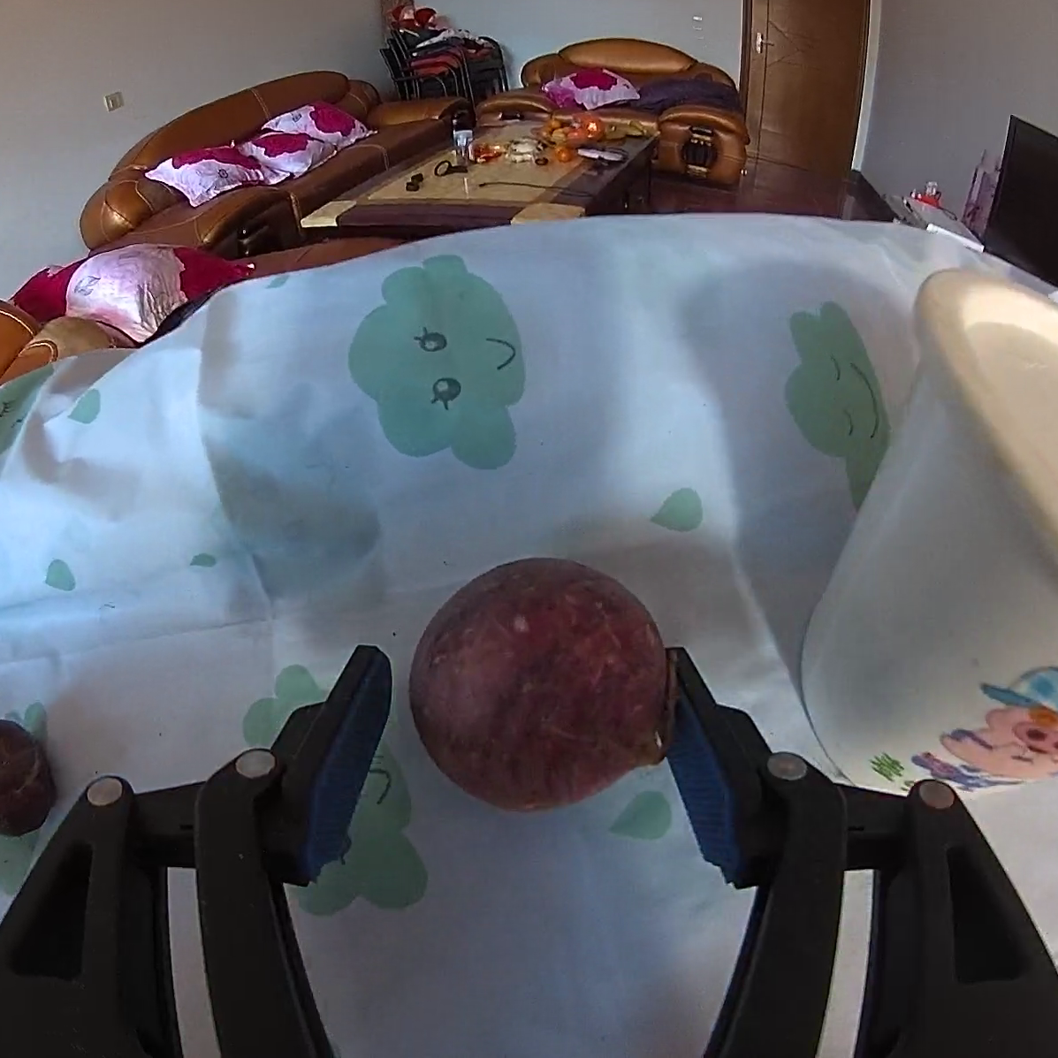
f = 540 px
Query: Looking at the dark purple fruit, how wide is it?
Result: About 5.0 cm, judging by the image.
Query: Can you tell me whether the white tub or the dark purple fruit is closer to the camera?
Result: It's the white tub.
